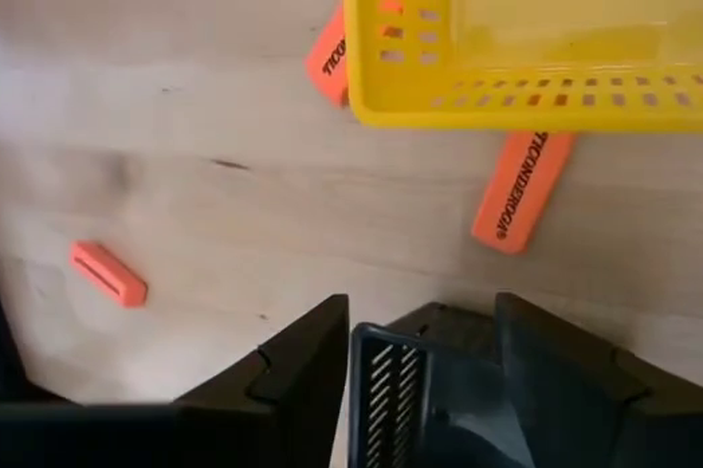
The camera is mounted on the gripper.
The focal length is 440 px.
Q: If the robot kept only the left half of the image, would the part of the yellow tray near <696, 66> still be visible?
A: no
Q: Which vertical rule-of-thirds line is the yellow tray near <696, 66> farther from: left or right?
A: left
